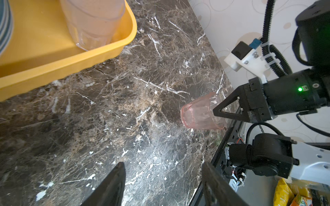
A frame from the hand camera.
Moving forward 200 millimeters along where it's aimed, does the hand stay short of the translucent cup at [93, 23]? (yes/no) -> No.
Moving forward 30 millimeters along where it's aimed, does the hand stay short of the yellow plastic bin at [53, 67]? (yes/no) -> Yes.
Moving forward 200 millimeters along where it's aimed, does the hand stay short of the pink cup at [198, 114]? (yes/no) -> No.
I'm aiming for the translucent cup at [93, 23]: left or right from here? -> Left.
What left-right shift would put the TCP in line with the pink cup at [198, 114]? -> Right by 0.083 meters.
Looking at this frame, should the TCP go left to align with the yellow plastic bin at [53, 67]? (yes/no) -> Yes.
